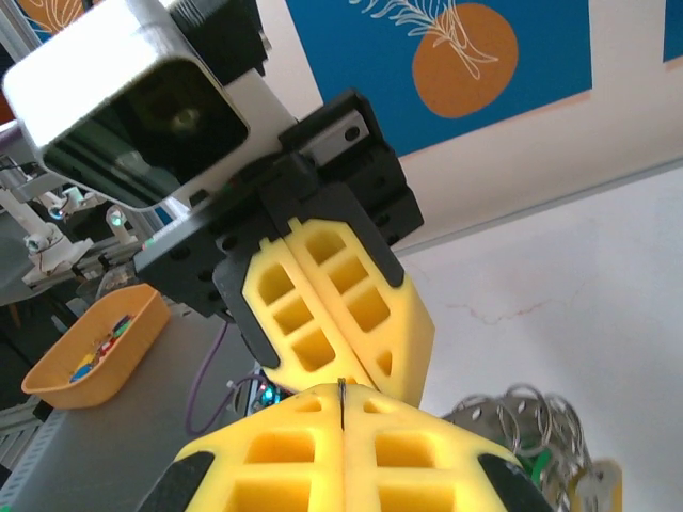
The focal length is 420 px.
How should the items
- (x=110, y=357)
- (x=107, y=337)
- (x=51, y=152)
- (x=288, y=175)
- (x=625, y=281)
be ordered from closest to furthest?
(x=51, y=152), (x=288, y=175), (x=625, y=281), (x=110, y=357), (x=107, y=337)

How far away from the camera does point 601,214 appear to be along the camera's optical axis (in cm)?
60.8

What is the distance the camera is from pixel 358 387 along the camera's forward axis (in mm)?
88

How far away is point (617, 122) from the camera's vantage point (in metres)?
0.702

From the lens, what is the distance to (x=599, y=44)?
2.081 feet

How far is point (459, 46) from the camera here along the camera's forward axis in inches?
24.67

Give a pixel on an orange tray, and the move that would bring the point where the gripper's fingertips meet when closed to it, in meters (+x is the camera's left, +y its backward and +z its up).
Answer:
(97, 348), offset (0.454, -0.685, -0.139)

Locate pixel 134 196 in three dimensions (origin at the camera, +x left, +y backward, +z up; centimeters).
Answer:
(5.4, -11.1, 1.6)

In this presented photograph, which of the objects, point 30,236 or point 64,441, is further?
point 30,236

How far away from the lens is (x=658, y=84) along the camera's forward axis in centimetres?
67.3

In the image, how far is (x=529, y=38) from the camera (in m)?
0.625

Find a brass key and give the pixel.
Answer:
[592, 485]

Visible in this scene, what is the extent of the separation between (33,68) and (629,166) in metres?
0.889

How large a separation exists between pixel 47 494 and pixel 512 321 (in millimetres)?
634

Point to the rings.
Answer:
[523,421]

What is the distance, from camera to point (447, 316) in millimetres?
553

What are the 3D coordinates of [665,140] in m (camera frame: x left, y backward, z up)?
(-0.568, -0.723, 0.202)

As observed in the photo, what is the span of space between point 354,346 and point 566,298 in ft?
1.559

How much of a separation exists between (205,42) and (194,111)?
0.052 feet

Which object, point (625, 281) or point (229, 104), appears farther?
point (625, 281)
